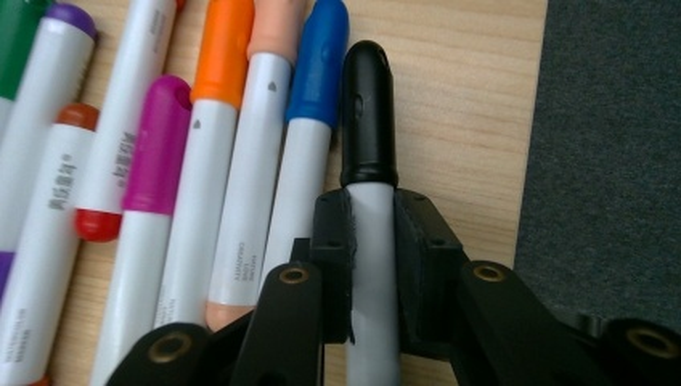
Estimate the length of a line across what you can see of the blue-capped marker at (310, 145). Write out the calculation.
True size: about 1.3 cm
Edges: (286, 141), (326, 148)
Apparent size = sqrt((326 - 286)^2 + (148 - 141)^2) = 41 px
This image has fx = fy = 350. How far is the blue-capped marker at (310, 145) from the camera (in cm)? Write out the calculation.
Depth = focal length * true size / apparent size = 350 * 1.3 / 41 = 11.1 cm
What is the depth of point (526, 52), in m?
0.129
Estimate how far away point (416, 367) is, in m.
0.109
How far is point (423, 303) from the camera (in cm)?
7.2
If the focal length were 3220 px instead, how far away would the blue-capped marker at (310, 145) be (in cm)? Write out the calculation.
Depth = focal length * true size / apparent size = 3220 * 1.3 / 41 = 102.1 cm
